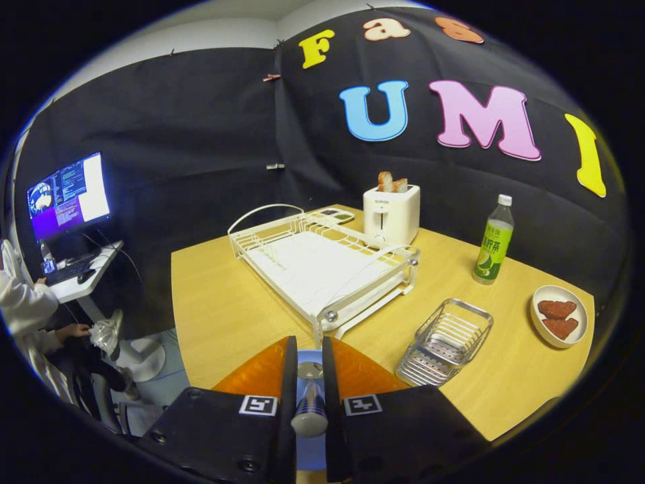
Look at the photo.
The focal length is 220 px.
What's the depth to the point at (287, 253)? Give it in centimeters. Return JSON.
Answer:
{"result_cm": 55.9}
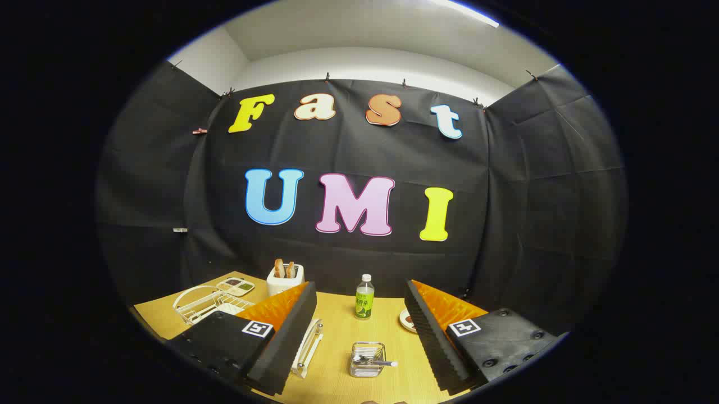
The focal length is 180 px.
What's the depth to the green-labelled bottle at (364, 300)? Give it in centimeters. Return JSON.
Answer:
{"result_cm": 53.0}
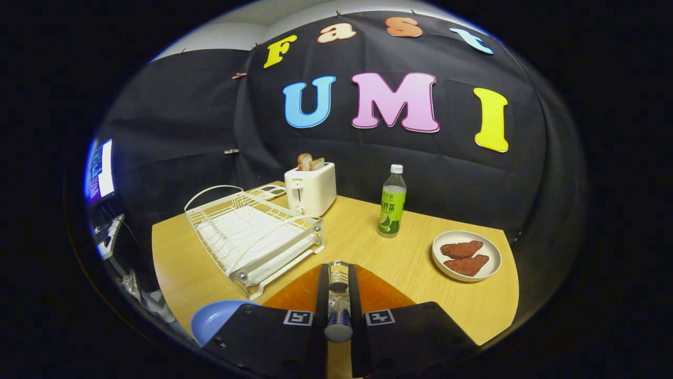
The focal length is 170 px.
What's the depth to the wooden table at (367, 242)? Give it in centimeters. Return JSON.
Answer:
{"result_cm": 42.8}
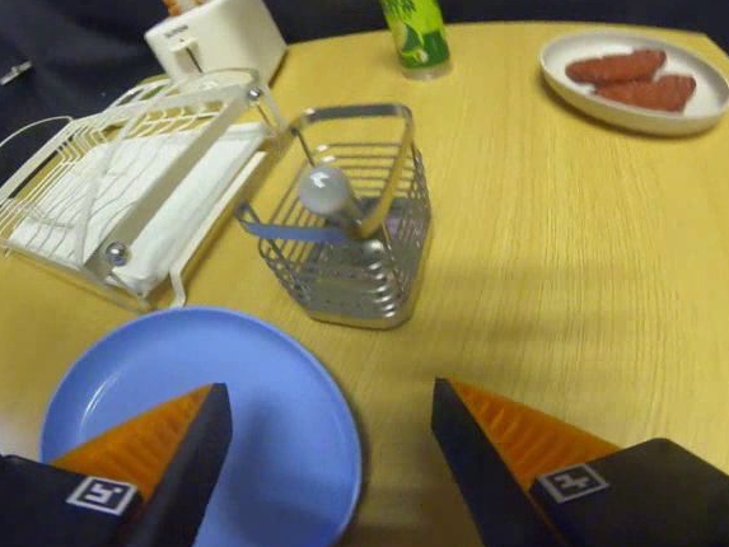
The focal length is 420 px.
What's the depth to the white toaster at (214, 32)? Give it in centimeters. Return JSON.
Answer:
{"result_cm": 38.7}
